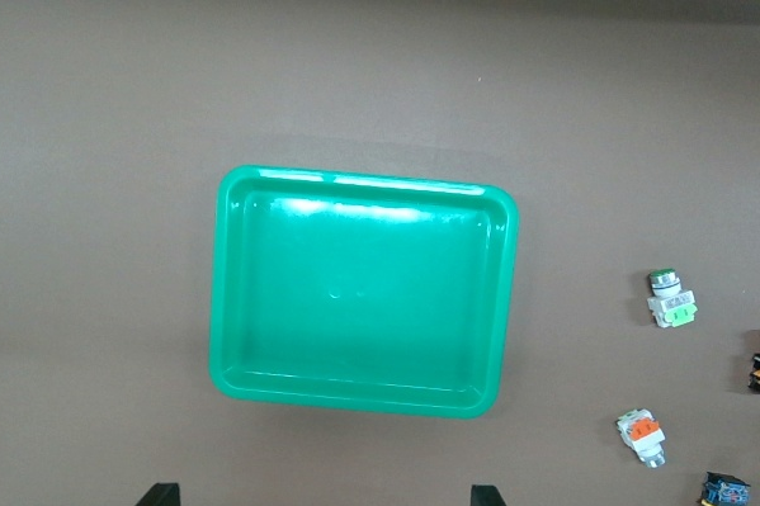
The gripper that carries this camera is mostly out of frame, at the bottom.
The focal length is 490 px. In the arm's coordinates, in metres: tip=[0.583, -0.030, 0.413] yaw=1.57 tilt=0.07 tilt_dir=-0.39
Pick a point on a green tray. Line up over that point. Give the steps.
Green tray: at (359, 181)
Spot straight below the gripper: (358, 309)
Gap right in the picture ≈ 0.004 m
Gap up in the picture ≈ 0.144 m
Picture right, in the arm's axes = (cos(yaw), sin(yaw)) = (cos(1.57), sin(1.57)) = (0.001, 1.000)
Picture up, in the arm's axes = (-sin(yaw), cos(yaw)) = (-1.000, 0.001)
Move = gap right · picture right + gap up · picture up = 0.004 · (0.001, 1.000) + 0.144 · (-1.000, 0.001) = (-0.144, 0.004) m
New position = tip + move = (0.583, -0.030) + (-0.144, 0.004) = (0.439, -0.026) m
Distance to move = √((-0.144)² + 0.004²) = 0.144 m
Lined up before the move (within 0.02 m)? 0.144 ≥ 0.02, so no
